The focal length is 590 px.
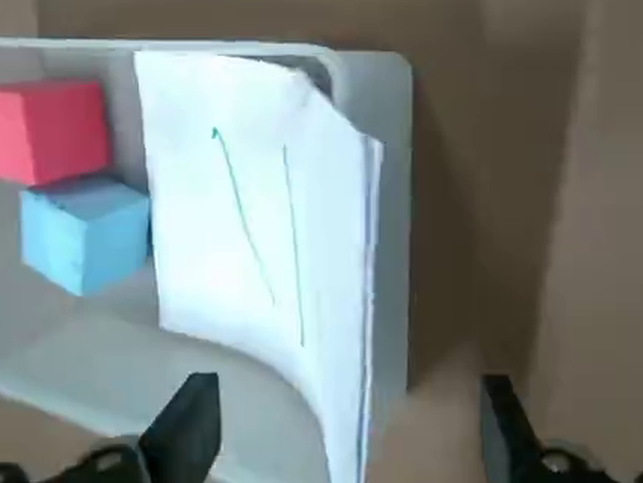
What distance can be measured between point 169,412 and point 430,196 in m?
0.231

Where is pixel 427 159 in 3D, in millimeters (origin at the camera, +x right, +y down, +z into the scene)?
(60, -47, 325)

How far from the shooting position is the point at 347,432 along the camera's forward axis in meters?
0.226

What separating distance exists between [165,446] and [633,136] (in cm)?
25.1

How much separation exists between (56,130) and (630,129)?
0.357 m

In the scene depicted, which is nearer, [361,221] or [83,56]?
[361,221]

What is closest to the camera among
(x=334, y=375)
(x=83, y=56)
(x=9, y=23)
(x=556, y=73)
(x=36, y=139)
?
(x=334, y=375)

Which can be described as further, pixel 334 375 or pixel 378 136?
pixel 378 136

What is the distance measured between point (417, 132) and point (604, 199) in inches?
4.17

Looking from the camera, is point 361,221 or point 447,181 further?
point 447,181

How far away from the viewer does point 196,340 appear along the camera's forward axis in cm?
46.9

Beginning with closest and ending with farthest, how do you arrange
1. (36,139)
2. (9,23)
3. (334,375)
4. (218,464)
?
(334,375) < (218,464) < (36,139) < (9,23)

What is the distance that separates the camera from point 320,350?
296 mm

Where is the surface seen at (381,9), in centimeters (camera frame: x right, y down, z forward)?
(3.2, -12.6, 31.0)

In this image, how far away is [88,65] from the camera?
433mm

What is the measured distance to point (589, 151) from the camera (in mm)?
279

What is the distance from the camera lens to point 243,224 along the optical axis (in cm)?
40.5

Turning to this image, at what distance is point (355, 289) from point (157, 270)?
0.307m

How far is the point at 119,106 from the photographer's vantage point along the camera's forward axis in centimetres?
43.0

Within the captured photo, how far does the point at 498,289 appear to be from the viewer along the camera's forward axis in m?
0.329

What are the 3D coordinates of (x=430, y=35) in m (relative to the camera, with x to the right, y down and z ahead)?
(0.058, -0.110, 0.301)

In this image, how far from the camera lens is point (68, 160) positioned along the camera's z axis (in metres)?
0.421

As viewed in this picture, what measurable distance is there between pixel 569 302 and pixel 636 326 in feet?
0.117
